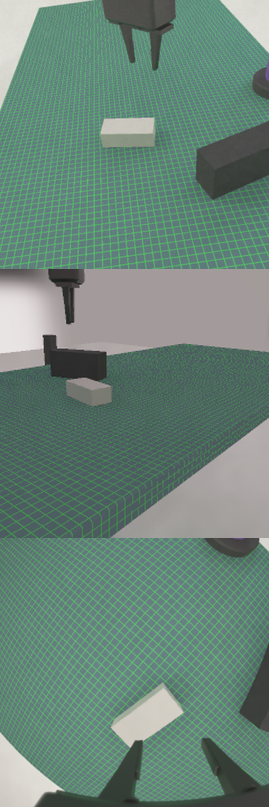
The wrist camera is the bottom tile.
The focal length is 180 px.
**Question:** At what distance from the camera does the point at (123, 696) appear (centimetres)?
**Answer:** 22.6 centimetres

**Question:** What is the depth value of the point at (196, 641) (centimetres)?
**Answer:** 20.6 centimetres

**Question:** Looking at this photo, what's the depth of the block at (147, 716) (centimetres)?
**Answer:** 19.8 centimetres

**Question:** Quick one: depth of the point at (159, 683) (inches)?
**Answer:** 8.6 inches

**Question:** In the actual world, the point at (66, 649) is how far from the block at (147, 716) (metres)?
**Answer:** 0.137 metres

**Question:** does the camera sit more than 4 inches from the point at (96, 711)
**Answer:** yes

